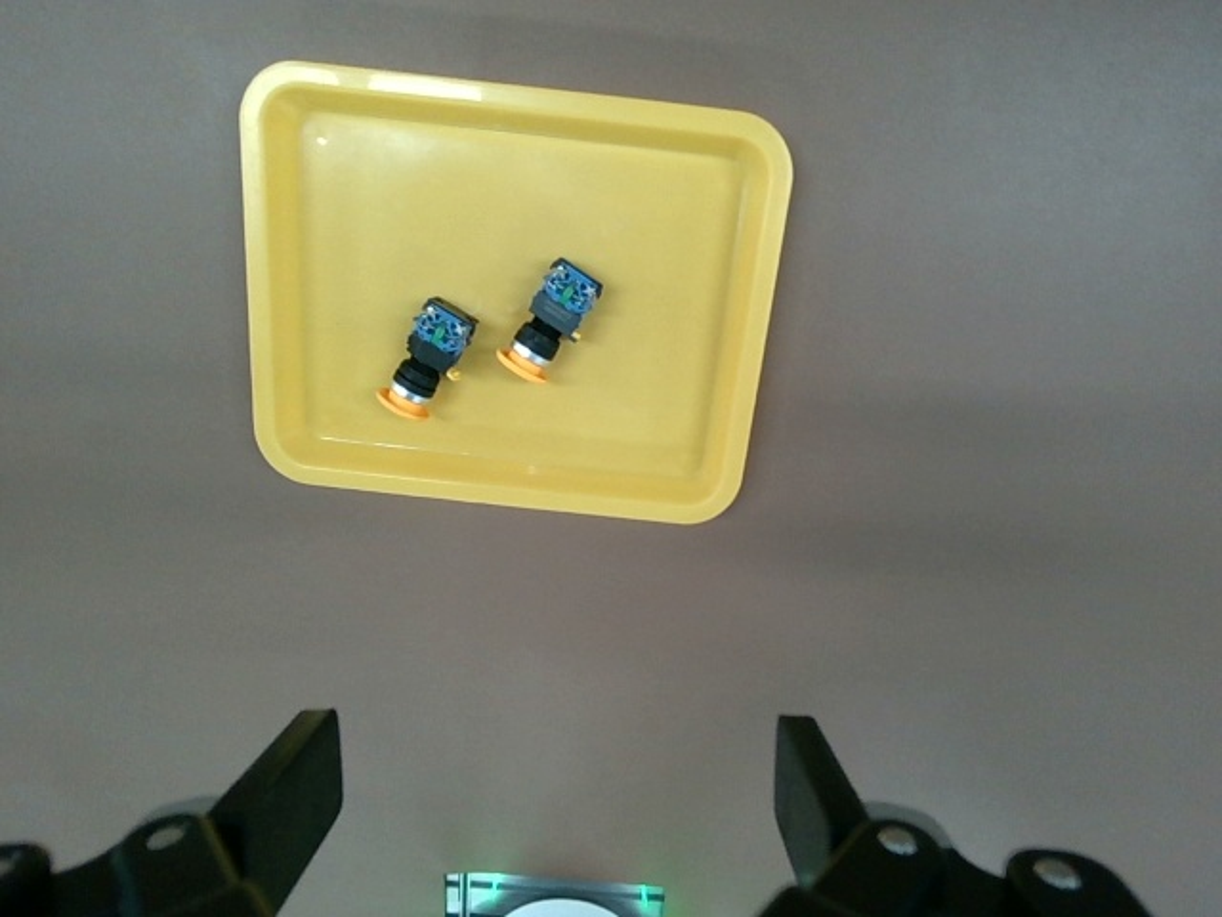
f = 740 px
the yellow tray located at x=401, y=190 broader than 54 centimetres nope
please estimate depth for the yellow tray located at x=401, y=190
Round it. about 48 centimetres
